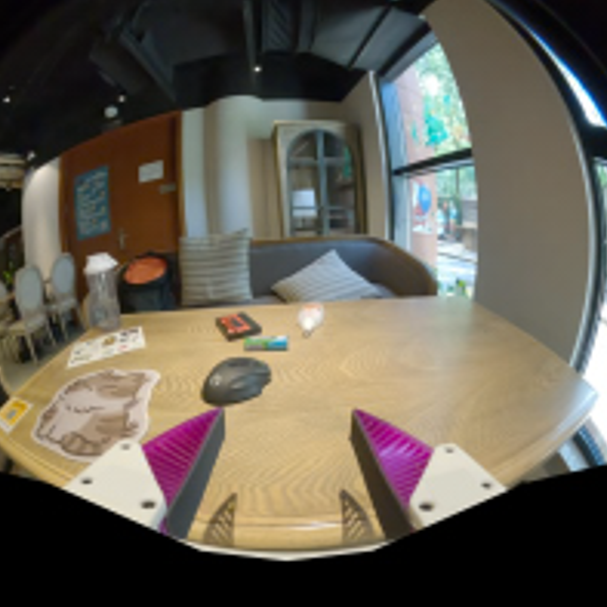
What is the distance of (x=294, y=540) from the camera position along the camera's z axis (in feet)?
0.53

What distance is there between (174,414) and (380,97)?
264.8 centimetres

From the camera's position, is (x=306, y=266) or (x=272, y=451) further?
(x=306, y=266)

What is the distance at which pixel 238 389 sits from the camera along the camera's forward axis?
36.5 cm

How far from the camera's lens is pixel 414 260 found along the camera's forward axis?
53.41 inches

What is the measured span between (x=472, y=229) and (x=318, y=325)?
1352 millimetres

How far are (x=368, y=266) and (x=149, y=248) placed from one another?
99.49 inches

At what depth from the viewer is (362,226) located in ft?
8.84

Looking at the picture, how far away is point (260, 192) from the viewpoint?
270.7cm

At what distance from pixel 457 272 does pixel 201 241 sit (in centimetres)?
165.5

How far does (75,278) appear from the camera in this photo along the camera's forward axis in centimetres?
244.3

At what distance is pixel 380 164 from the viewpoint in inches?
82.55

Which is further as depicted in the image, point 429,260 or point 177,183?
point 177,183

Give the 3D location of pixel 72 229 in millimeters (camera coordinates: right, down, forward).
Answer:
(-3013, -1039, 2440)

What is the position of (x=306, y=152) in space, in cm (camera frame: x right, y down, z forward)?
(5.0, -147.8, 234.5)

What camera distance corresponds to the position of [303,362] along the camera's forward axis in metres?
0.47

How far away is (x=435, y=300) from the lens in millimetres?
773

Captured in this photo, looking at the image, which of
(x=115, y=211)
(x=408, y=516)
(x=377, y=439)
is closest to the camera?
(x=408, y=516)

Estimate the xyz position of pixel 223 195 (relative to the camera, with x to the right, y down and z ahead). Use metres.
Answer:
(-0.807, -1.121, 2.540)

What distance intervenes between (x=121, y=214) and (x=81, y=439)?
10.695 ft

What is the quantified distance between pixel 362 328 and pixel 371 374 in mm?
195

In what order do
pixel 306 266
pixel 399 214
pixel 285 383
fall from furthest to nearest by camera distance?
pixel 399 214 > pixel 306 266 > pixel 285 383

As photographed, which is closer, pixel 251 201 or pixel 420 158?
pixel 420 158
